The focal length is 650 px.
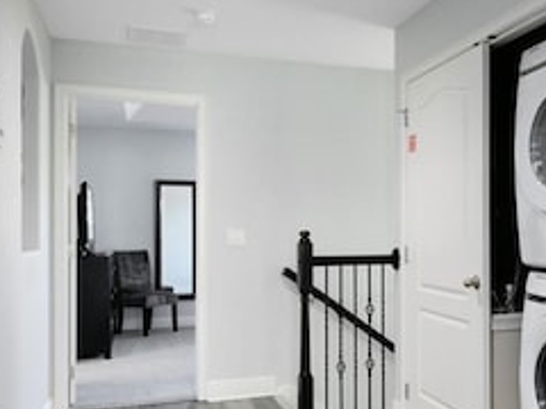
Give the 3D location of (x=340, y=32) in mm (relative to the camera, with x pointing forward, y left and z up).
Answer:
(4009, -441, 1046)

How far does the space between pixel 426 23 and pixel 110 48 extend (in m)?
2.12

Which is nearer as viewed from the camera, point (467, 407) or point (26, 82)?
point (467, 407)

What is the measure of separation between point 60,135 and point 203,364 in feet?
5.59

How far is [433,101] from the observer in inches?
130

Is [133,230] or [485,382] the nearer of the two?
[485,382]

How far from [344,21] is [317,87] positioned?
39.1 inches

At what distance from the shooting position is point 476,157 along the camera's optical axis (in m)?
2.88

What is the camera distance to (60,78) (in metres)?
4.47

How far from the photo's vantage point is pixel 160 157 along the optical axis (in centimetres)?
825

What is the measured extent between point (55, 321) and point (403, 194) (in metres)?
2.29

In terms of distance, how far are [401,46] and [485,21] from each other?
3.36ft

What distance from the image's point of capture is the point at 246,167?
462cm

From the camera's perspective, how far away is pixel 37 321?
3.68 meters

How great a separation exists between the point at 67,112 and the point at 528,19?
3.01m

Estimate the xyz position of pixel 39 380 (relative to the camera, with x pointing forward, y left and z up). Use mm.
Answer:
(3745, 1191, -951)

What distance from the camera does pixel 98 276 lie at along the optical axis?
6.31 meters

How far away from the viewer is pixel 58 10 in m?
3.90

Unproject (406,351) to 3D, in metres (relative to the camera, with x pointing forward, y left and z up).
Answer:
(3.55, -0.77, -0.83)

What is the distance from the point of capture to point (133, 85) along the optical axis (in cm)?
452

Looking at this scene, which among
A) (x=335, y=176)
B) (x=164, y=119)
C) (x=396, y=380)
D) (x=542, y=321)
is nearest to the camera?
(x=542, y=321)

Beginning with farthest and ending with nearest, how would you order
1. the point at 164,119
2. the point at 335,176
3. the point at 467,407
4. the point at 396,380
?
the point at 164,119 → the point at 335,176 → the point at 396,380 → the point at 467,407

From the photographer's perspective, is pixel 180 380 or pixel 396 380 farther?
pixel 180 380
